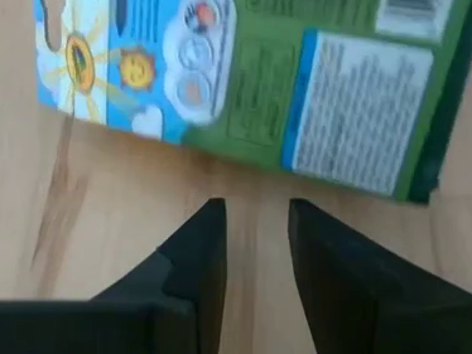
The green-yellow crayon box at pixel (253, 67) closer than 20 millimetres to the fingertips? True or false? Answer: false
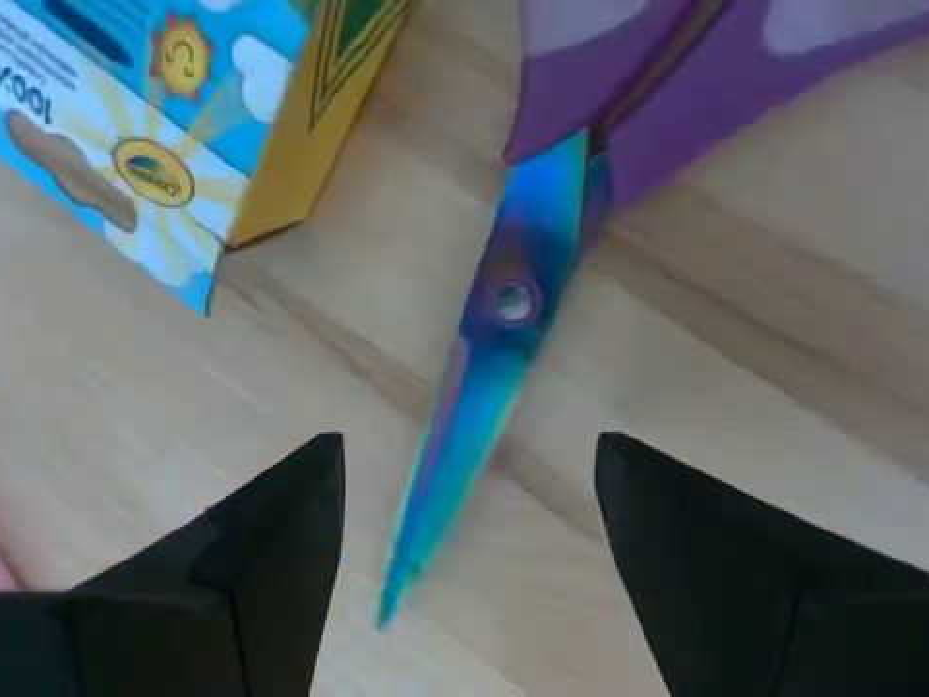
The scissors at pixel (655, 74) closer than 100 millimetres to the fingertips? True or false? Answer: true
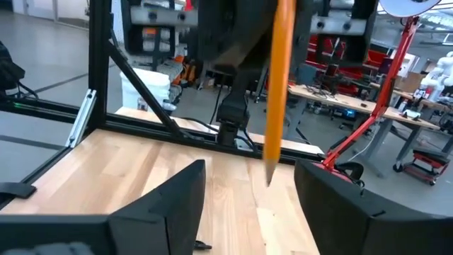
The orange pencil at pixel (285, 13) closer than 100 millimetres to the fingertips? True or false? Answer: true
